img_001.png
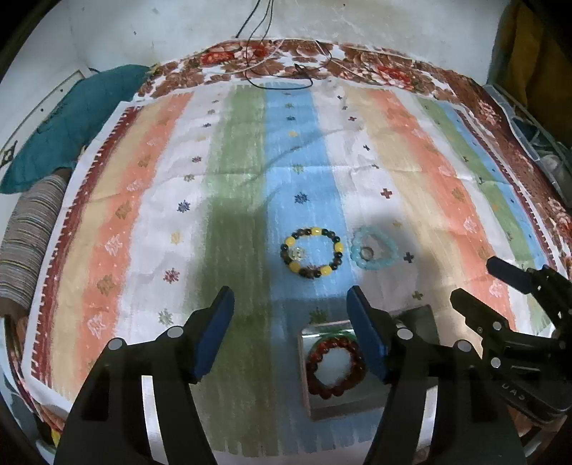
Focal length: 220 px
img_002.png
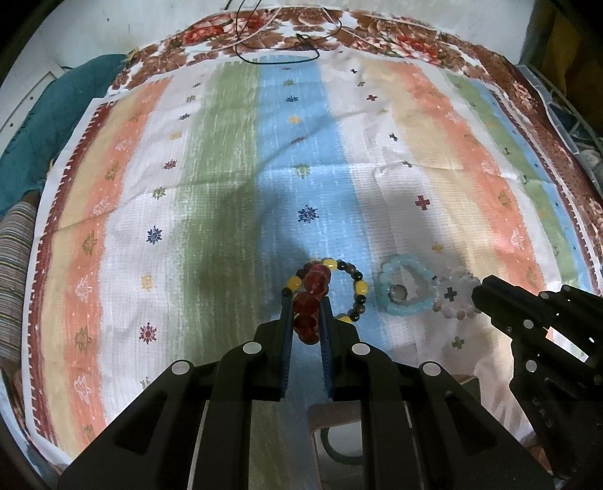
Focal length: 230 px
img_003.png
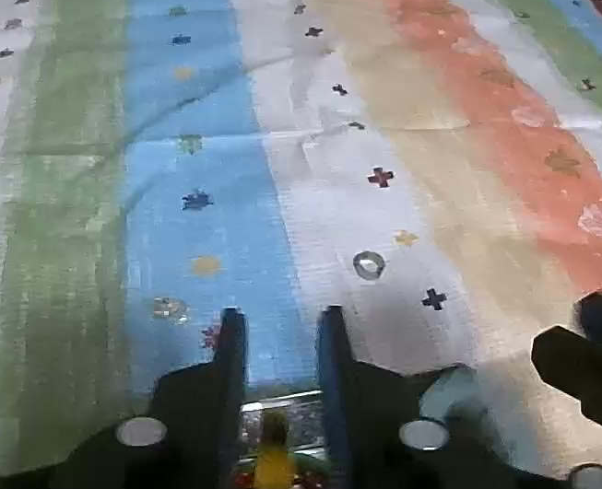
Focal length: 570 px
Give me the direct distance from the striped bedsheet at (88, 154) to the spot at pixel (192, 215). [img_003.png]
It's about 108 mm.
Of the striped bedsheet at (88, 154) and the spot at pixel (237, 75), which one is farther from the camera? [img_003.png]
The spot at pixel (237, 75) is the farther one.
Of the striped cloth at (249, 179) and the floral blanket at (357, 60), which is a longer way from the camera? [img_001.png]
The floral blanket is the more distant one.
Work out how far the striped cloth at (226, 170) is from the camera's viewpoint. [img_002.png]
I'd estimate 272 mm.
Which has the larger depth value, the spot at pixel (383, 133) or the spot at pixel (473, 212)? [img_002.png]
The spot at pixel (383, 133), it's more distant.
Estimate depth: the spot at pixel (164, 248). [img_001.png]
Looks like 278 mm.
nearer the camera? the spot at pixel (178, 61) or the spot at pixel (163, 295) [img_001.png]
I'd say the spot at pixel (163, 295).
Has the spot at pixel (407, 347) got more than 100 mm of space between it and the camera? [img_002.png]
Yes
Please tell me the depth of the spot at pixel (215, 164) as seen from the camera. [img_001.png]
Approximately 364 mm.
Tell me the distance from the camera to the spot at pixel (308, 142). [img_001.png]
Maybe 395 mm.
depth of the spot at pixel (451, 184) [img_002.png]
Its depth is about 271 mm.
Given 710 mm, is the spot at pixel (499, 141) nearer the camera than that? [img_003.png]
Yes
